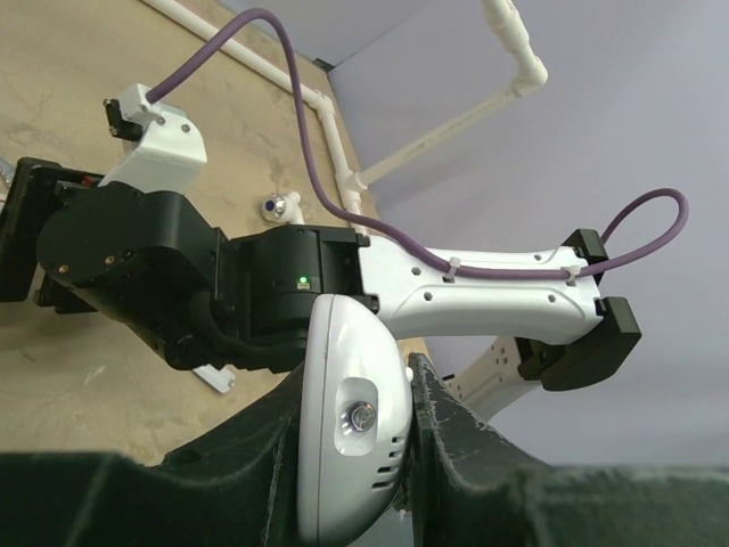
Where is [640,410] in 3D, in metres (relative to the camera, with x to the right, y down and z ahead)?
(0.471, 0.234, 0.795)

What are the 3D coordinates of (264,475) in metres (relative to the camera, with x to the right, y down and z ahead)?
(-0.013, 0.027, 0.065)

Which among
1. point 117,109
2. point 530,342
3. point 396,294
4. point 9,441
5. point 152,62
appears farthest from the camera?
point 152,62

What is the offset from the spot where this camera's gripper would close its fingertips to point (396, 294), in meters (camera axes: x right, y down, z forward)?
(0.018, -0.013, 0.151)

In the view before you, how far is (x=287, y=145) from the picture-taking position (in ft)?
2.681

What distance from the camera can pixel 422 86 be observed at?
1025 millimetres

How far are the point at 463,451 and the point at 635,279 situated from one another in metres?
0.868

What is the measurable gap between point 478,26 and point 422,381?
1.019m

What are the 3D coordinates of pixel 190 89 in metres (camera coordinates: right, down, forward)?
(-0.231, -0.246, 0.671)

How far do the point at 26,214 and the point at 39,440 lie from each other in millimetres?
166

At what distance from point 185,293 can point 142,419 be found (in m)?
0.225

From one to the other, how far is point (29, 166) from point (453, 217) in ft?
2.559

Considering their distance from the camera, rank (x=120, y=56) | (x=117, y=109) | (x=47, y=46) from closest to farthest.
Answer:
(x=117, y=109)
(x=47, y=46)
(x=120, y=56)

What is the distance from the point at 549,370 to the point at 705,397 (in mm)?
555

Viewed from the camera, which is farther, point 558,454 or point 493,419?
point 493,419

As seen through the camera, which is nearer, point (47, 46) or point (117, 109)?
point (117, 109)

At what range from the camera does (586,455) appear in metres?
0.830

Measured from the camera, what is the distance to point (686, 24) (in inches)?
30.66

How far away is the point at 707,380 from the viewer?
754mm

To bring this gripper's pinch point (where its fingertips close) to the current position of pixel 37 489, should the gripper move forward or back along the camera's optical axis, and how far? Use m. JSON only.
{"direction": "back", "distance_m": 0.115}

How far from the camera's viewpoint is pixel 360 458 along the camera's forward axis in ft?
0.271

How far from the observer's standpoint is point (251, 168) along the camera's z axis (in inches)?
27.97

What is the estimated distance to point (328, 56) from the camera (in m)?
1.093

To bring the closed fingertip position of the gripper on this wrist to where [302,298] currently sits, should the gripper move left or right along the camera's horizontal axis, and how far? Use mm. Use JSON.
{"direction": "left", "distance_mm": 37}

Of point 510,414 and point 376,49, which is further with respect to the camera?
point 376,49

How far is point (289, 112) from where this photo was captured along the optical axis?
869 millimetres

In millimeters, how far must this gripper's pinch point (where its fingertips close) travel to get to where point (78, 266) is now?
161
